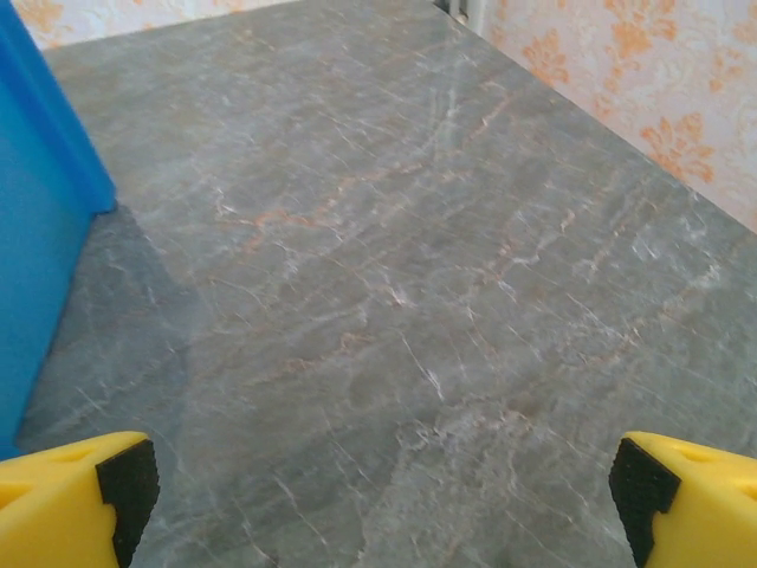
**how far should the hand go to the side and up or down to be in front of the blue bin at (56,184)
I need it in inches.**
left: 5.4 inches, then up: 1.0 inches

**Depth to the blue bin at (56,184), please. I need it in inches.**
7.5 inches

